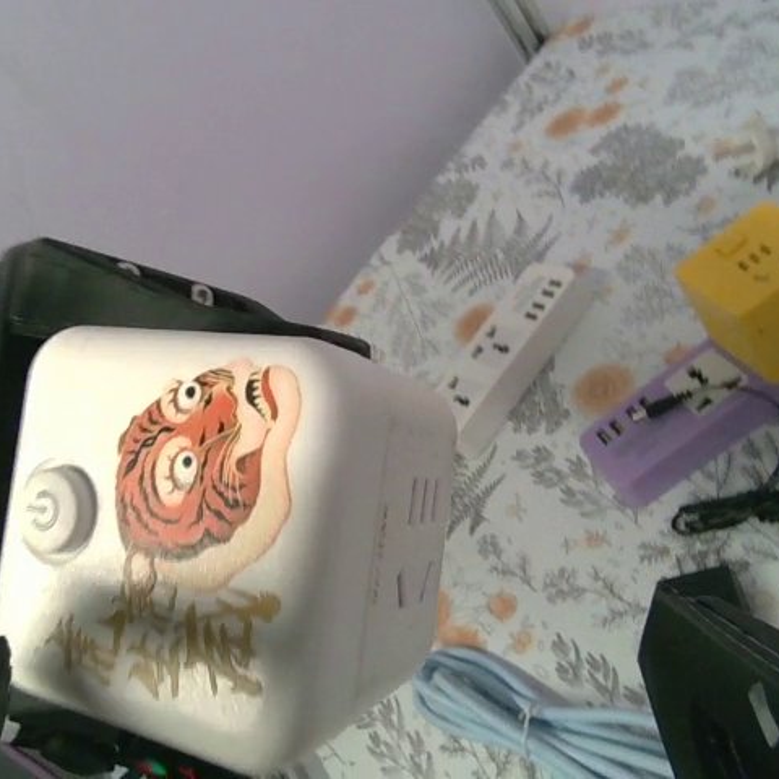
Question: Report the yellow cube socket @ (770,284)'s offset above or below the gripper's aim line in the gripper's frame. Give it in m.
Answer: 0.024 m down

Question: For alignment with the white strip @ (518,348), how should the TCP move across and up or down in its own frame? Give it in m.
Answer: 0.129 m to the right, then 0.115 m down

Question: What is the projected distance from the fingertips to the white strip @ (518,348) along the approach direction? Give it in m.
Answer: 0.407 m

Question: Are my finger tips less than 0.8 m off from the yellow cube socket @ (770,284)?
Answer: yep

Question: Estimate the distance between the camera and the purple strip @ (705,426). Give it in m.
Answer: 0.387 m

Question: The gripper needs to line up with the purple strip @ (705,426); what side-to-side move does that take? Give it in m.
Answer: 0.203 m to the right

